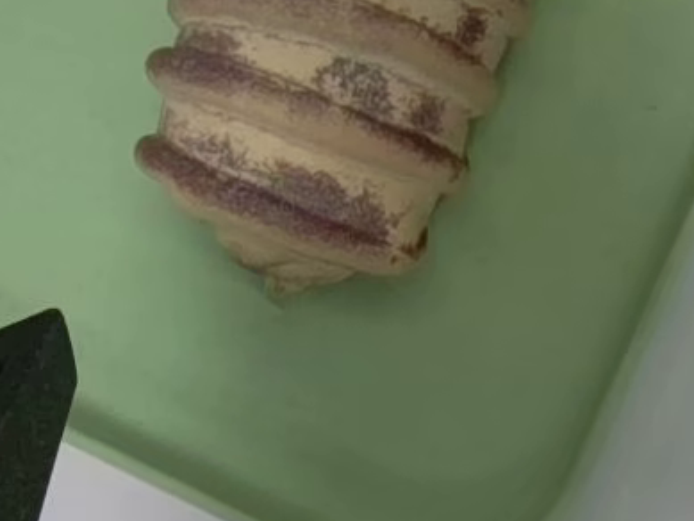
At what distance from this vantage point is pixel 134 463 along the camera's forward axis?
240 mm

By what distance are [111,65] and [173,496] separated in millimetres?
97

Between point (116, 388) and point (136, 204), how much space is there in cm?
4.0

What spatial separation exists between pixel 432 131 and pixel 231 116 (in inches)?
1.42

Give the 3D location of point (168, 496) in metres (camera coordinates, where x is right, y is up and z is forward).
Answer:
(-0.037, -0.050, 0.241)

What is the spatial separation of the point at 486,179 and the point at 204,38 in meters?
0.062

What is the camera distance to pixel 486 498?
0.224m

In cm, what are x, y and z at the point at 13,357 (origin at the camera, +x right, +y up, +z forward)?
(-3.1, -0.9, 10.8)

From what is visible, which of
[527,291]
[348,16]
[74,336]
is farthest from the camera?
[74,336]

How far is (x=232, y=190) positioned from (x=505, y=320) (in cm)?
6.0

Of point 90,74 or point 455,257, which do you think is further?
point 90,74

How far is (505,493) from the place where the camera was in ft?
0.732

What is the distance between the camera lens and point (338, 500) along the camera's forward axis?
23.1 centimetres

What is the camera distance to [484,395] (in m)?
0.228

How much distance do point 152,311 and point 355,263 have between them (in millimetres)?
57

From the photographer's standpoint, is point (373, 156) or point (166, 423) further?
point (166, 423)

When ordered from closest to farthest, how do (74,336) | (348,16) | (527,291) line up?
(348,16), (527,291), (74,336)

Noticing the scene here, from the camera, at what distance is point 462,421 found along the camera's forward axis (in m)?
0.228

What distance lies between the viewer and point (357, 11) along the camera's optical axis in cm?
20.6

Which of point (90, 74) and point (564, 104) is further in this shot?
point (90, 74)

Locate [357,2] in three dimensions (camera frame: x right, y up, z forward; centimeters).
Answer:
(0.2, 4.4, 20.6)

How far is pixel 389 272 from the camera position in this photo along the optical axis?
0.217 meters

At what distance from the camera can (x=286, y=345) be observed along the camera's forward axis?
0.789 feet
